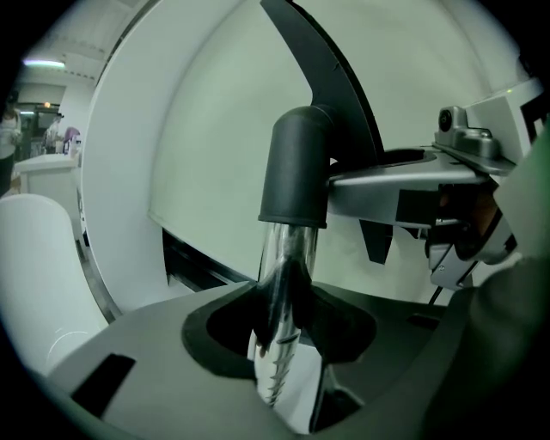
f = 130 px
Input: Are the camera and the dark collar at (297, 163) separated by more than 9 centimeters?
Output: No
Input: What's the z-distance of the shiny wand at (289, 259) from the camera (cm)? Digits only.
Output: 7.4
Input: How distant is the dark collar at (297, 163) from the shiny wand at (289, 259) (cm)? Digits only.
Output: 5.3
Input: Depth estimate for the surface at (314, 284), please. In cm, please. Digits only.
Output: 8.2
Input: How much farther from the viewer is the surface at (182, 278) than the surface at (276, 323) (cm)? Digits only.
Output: 38.4
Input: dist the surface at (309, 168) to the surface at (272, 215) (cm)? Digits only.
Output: 3.5
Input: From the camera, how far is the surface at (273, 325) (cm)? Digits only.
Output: 7.4
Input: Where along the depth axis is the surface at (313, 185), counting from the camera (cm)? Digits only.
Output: 6.5
